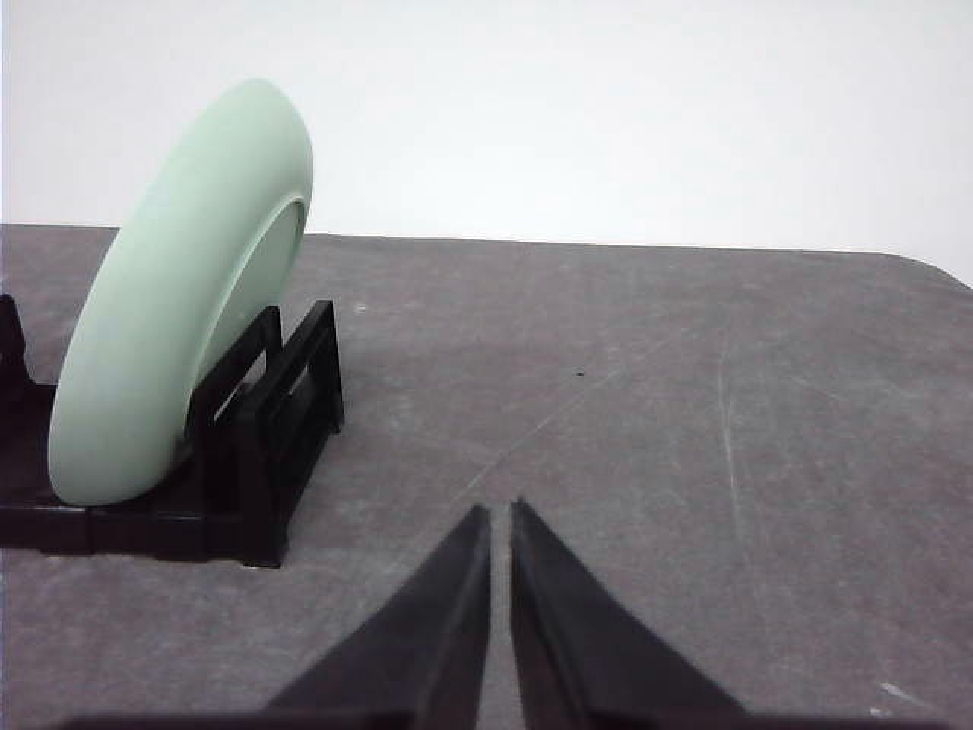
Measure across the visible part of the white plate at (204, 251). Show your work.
Actual span ≈ 17.1 cm
Opposite edges: (55, 489), (294, 112)
Span in pixels = sqrt((294 - 55)^2 + (489 - 112)^2) = 446 px
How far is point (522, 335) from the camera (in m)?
0.518
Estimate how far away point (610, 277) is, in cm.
63.6
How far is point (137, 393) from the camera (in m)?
0.235
